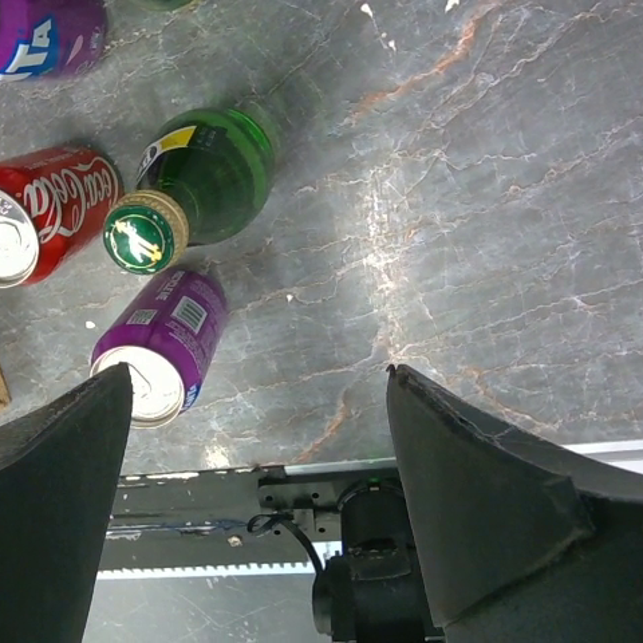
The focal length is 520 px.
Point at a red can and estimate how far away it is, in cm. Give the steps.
Location: (20, 213)
Edges: (16, 158), (46, 276)
Span in the image = sqrt((46 - 16)^2 + (276 - 158)^2) = 122 px
Real span ≈ 6.3 cm
Distance from the camera = focal length * real span / span in the image = 520 * 6.3 / 122 = 26.9 cm
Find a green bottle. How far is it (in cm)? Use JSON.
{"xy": [205, 170], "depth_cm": 21.6}
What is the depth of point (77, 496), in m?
0.105
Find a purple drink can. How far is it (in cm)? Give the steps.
Location: (166, 334)
Edges: (124, 310), (203, 378)
Span in the image = sqrt((203 - 124)^2 + (378 - 310)^2) = 104 px
Real span ≈ 6.1 cm
Distance from the camera = focal length * real span / span in the image = 520 * 6.1 / 104 = 30.5 cm
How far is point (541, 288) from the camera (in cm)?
35.8
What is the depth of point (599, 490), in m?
0.065
